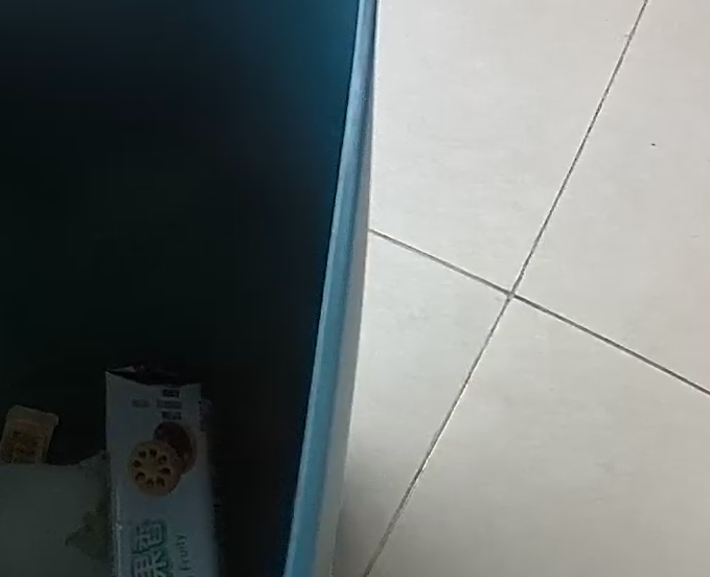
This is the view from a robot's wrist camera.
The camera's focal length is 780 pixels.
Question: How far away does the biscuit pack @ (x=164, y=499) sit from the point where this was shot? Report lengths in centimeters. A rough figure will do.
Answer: 26 centimeters

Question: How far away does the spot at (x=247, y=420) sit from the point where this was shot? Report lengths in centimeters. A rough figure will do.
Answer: 28 centimeters

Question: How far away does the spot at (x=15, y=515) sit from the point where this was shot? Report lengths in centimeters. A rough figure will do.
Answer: 27 centimeters

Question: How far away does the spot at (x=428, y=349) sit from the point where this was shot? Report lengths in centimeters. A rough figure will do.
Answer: 41 centimeters

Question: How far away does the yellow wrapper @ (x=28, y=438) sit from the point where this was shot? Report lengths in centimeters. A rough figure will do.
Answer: 28 centimeters

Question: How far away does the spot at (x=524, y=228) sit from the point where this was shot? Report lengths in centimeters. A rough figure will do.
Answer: 45 centimeters

